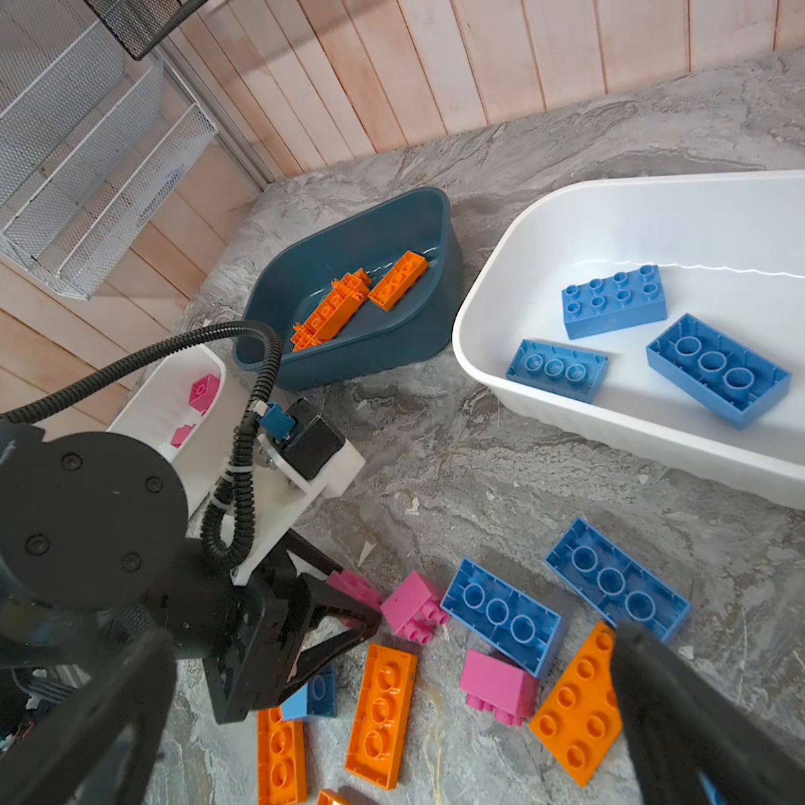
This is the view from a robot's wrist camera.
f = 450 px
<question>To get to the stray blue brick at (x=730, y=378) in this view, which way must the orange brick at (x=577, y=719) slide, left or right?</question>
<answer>right</answer>
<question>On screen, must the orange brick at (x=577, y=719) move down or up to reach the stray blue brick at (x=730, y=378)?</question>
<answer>up</answer>
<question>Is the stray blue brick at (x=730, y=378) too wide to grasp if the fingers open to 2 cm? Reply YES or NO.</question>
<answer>YES</answer>
